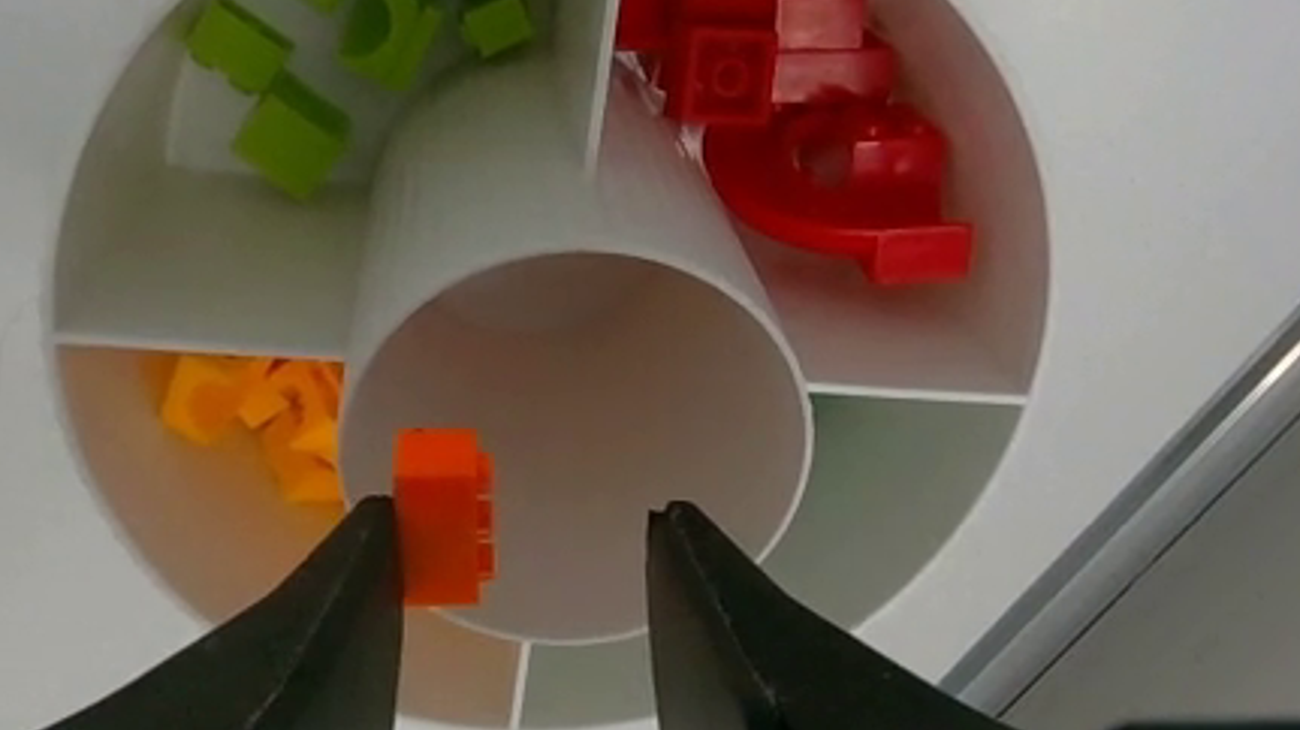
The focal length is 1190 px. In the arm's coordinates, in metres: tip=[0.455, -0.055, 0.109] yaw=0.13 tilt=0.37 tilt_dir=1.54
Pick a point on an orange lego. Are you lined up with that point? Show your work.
Orange lego: at (441, 484)
Where the gripper would land: (524, 518)
Offset right in the image ≈ -0.010 m
Offset up in the image ≈ 0.009 m
Image right, in the arm's axes = (cos(yaw), sin(yaw)) = (cos(0.13), sin(0.13)) = (0.992, 0.130)
Image up, in the arm's axes = (-sin(yaw), cos(yaw)) = (-0.130, 0.992)
Move = offset right · image right + offset up · image up = -0.010 · (0.992, 0.130) + 0.009 · (-0.130, 0.992) = (-0.011, 0.008) m
New position = tip + move = (0.455, -0.055) + (-0.011, 0.008) = (0.444, -0.047) m
Distance to move = √((-0.011)² + 0.008²) = 0.014 m
Lined up (within 0.02 m)? 0.014 < 0.02, so yes
